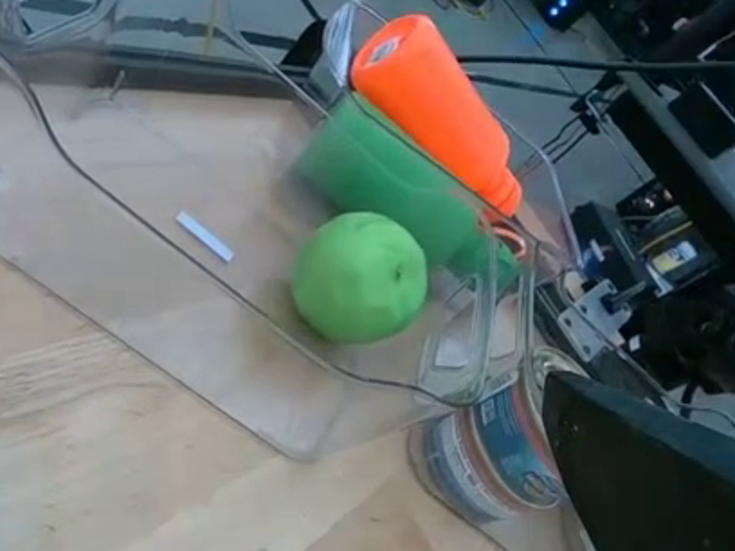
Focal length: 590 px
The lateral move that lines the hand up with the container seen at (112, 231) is 10.8 centimeters left.
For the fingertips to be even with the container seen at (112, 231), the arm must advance 15.4 centimeters.
